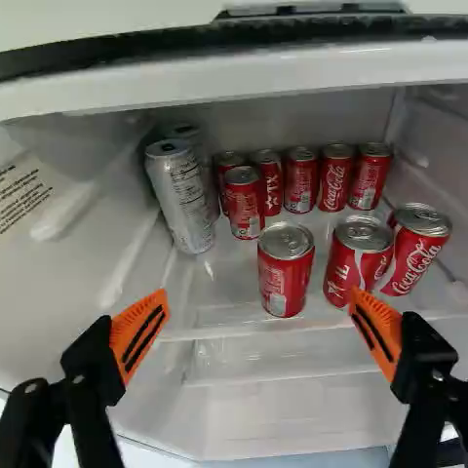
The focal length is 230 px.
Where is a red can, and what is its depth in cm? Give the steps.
Position in the image: (286, 269)
Edges: (258, 270), (311, 270)
Size in the image = 311 - 258 = 53 px
Real size ~ 5.2 cm
Distance from the camera = focal length * real size / size in the image = 230 * 5.2 / 53 = 22.6 cm
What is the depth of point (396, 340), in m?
0.122
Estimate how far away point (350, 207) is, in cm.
42.7
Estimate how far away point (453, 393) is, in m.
0.100
